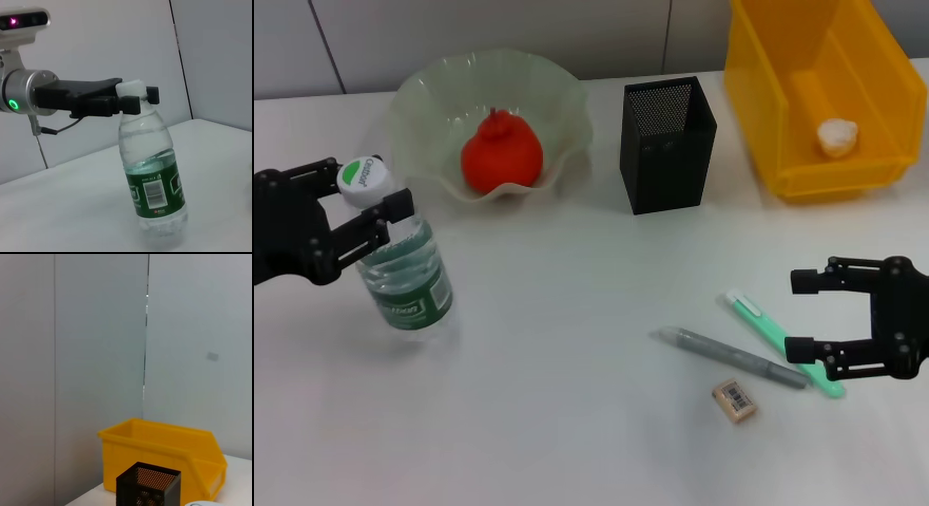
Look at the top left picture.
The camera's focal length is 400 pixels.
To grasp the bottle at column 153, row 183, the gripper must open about 6 cm.
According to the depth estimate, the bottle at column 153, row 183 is 45 cm from the camera.
